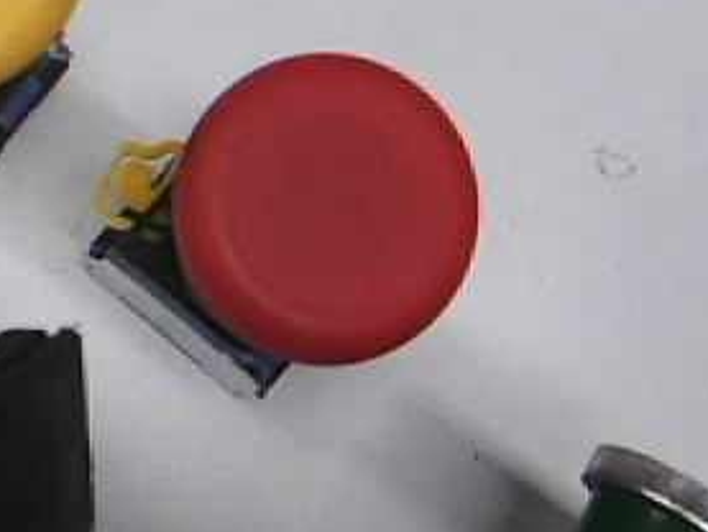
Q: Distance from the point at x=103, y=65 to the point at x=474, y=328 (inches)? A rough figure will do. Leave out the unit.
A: 3
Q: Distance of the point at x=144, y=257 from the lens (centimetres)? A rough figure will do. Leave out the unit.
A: 19
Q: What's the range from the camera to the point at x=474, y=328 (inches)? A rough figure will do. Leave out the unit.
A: 9
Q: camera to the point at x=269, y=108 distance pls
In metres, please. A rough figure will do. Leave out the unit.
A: 0.15
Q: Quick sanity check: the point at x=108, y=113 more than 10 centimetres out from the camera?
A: yep
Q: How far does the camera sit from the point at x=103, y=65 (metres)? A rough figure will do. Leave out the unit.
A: 0.22
